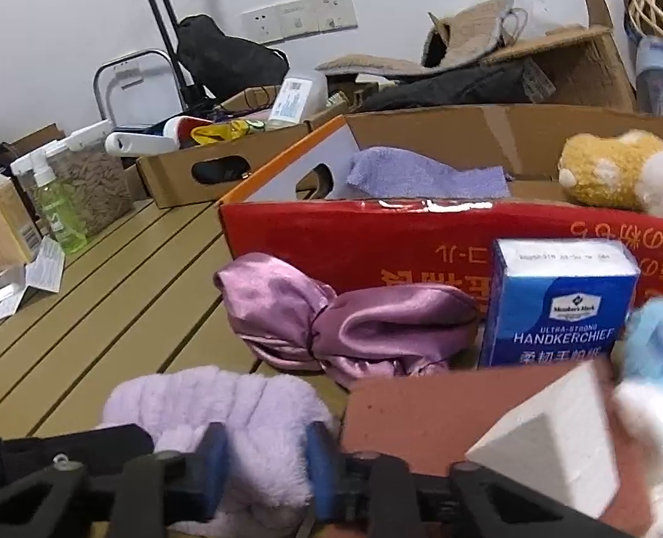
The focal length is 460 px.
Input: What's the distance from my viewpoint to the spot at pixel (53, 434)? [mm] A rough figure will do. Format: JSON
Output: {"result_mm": 208}
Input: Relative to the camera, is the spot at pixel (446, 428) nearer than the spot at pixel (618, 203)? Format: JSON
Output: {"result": true}
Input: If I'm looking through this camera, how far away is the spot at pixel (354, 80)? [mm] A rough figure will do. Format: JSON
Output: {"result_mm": 610}
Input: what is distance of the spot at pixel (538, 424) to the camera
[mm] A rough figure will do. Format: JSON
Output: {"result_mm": 98}
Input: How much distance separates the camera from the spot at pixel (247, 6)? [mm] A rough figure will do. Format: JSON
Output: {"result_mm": 922}
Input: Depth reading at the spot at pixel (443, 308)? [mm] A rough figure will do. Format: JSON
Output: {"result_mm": 179}
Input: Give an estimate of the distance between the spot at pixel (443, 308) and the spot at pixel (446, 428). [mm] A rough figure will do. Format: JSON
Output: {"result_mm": 54}
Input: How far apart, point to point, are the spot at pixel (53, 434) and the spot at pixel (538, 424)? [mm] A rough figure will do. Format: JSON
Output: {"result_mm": 235}
